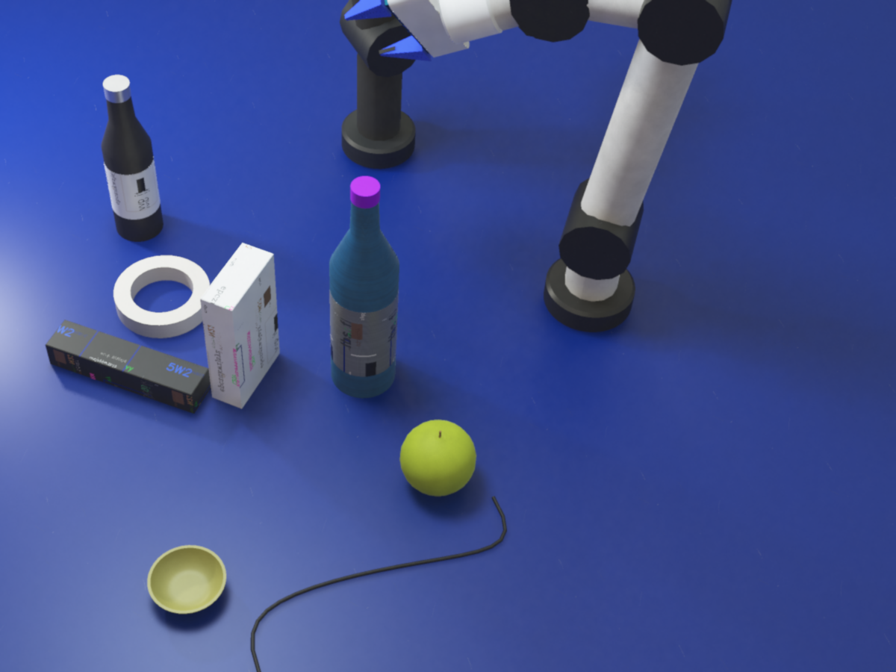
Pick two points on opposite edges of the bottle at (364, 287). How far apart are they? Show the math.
Real span ≈ 7.4 cm
Opposite edges: (329, 287), (398, 287)
Apparent span = 398 - 329 = 69 px
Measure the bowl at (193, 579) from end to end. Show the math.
Real span ≈ 8.0 cm
Opposite edges: (147, 579), (225, 579)
Apparent span = 225 - 147 = 78 px
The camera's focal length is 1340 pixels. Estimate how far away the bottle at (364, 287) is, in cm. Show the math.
Distance from the camera = focal length * real span / apparent span = 1340 * 7.4 / 69 = 143.7 cm
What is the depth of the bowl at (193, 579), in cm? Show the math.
Distance from the camera = focal length * real span / apparent span = 1340 * 8.0 / 78 = 137.4 cm
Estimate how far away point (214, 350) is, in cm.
148.4
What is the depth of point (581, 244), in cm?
155.5
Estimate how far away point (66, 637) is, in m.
1.348
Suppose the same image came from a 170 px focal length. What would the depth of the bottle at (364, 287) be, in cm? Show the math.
Distance from the camera = focal length * real span / apparent span = 170 * 7.4 / 69 = 18.2 cm
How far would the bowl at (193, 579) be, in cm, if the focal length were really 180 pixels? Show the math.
Distance from the camera = focal length * real span / apparent span = 180 * 8.0 / 78 = 18.5 cm
